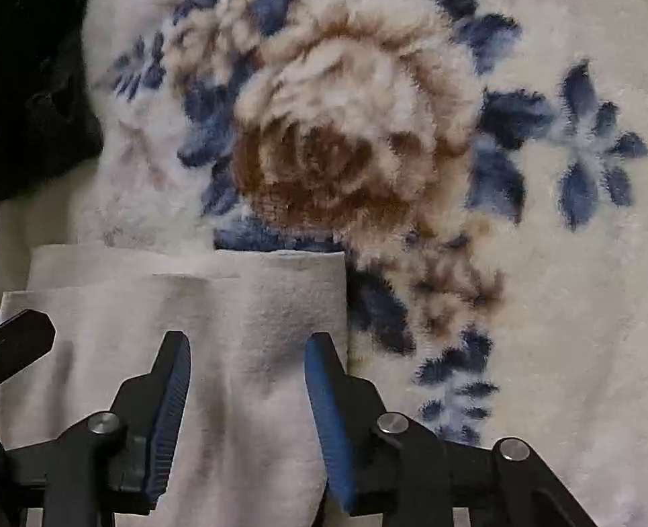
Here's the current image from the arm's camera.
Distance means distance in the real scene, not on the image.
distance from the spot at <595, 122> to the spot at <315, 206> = 10.9 cm
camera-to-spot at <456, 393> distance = 13.0 cm
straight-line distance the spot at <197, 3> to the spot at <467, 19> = 12.4 cm
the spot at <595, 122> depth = 11.8 cm
